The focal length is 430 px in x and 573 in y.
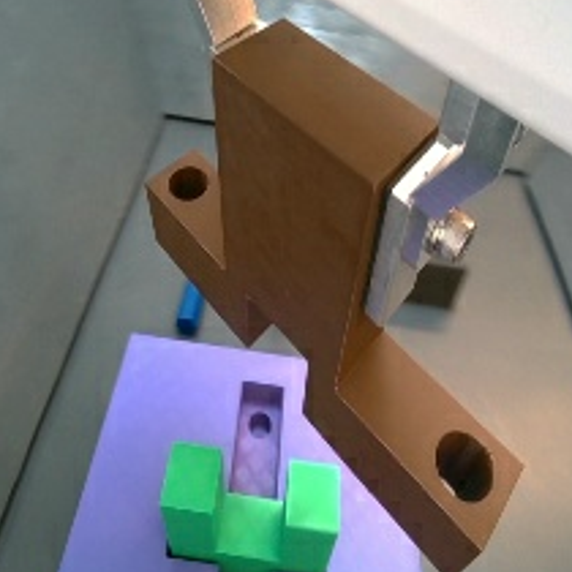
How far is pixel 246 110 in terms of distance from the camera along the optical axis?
0.440 ft

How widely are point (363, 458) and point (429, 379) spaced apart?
0.035 m

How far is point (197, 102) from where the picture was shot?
63.8 centimetres

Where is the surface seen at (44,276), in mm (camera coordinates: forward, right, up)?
(399, -228, 7)

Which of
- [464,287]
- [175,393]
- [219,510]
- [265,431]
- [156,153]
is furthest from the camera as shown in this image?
[156,153]

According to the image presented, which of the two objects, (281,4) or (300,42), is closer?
(300,42)

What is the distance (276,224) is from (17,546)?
303 millimetres

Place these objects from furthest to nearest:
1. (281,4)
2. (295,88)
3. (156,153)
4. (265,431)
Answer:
1. (281,4)
2. (156,153)
3. (265,431)
4. (295,88)

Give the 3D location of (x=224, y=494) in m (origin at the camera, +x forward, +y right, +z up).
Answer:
(0.278, -0.041, -0.104)

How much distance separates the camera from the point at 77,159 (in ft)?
1.555

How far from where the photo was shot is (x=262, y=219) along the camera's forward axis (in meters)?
0.152

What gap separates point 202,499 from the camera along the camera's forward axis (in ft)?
0.766

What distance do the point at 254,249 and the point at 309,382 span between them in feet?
0.156

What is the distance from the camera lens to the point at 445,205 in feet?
0.342

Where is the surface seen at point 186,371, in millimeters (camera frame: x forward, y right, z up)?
(341, -80, -52)

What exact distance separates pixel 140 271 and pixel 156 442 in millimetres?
204

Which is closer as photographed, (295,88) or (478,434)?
(295,88)

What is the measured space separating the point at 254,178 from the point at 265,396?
0.225 m

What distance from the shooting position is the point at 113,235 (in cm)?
48.7

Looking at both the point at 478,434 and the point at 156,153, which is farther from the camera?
the point at 156,153

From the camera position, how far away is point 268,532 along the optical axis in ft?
0.883

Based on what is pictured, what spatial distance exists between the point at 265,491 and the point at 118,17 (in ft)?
1.777

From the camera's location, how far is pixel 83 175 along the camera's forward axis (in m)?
0.474
